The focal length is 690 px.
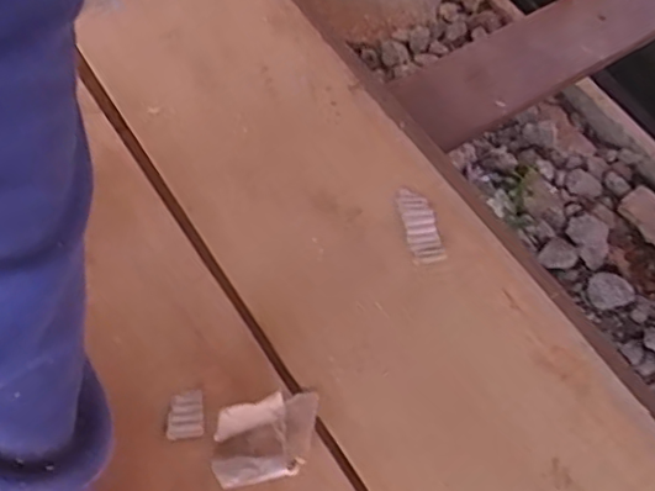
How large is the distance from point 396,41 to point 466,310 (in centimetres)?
147.1

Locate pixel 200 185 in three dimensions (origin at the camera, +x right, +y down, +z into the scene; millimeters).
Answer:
(-100, -47, 545)

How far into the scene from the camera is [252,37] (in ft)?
2.05

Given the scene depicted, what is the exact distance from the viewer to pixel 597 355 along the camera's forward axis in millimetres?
491

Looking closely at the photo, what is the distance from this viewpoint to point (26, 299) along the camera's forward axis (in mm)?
256

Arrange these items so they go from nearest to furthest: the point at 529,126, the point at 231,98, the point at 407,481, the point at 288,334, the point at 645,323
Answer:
the point at 407,481 → the point at 288,334 → the point at 231,98 → the point at 645,323 → the point at 529,126

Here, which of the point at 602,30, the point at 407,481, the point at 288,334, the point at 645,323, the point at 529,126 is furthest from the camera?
the point at 529,126

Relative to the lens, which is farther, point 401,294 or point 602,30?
point 602,30

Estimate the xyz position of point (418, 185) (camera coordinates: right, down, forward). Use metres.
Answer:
(0.073, -0.048, 0.554)

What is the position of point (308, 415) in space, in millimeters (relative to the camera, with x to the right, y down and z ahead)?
(-12, 113, 458)

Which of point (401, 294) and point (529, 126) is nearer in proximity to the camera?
point (401, 294)

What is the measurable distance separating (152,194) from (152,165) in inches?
1.06

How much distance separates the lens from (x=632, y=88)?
2.795ft

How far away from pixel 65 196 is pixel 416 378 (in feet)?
0.95

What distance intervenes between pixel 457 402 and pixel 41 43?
0.35 metres

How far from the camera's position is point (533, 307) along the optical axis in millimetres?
506

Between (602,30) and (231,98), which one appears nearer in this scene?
(231,98)

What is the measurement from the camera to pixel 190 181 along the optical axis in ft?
1.79

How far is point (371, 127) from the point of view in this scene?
572 millimetres

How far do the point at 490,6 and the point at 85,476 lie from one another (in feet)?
5.67

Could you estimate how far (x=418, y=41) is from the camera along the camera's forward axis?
1.82 metres

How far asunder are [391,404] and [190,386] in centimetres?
13.7

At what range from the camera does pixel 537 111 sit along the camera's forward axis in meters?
1.71
